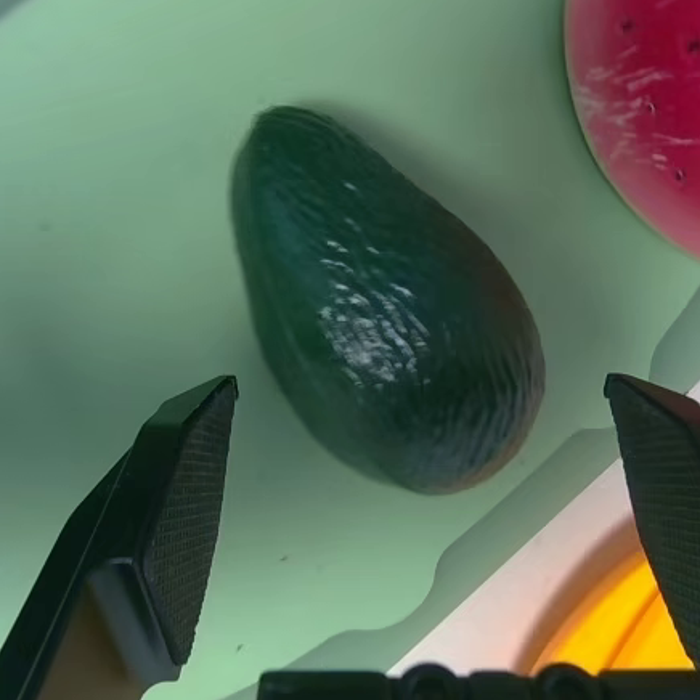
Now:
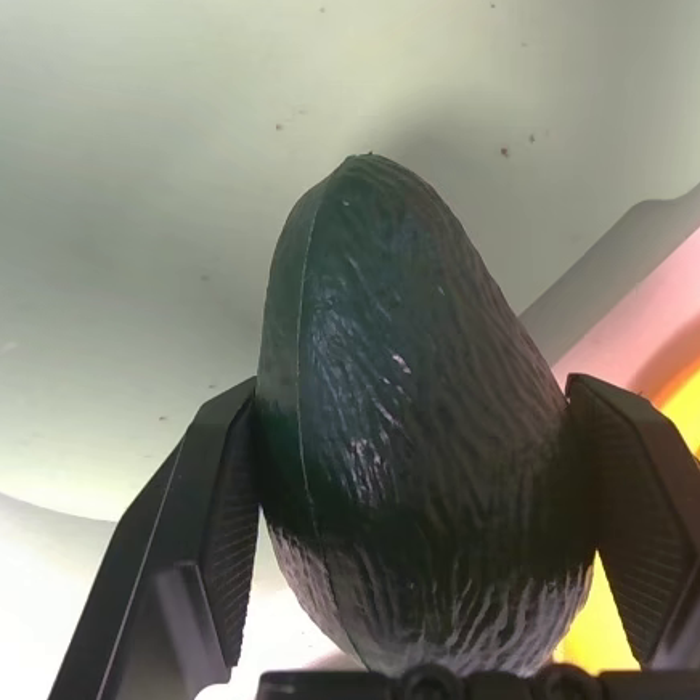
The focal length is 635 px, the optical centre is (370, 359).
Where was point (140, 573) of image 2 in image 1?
on the gripper
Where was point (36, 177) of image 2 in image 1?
[23, 409]
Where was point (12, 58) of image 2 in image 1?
[16, 307]
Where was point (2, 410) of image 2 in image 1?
out of view
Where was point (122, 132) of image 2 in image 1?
[113, 373]
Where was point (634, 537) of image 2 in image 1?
on the gripper
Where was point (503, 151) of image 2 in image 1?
hidden
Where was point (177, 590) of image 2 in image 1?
on the gripper
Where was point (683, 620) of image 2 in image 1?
on the gripper
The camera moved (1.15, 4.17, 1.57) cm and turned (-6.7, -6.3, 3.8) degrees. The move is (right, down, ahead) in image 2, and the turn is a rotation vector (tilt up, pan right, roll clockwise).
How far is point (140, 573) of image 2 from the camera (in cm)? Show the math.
Match in image 1: it moves with the camera, so can't triangulate
Estimated depth ≈ 7.6 cm
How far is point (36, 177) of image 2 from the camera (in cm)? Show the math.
Match in image 1: (23, 409)
Lens distortion: small
Without the rotation = (23, 409) rotated by (6.7, 6.3, -3.8) degrees = (111, 353)
Parallax in y = 353 - 177 = 176 px
Pixels from centre = 353 - 359 = -6 px
Depth = (focal length · move down - pixels from centre · move ahead) / parallax = (635 · 4.17 - (-6) · 1.57) / 176 = (2647.95 - (-9.42)) / 176 = 2657.37 / 176 = 15.1 cm
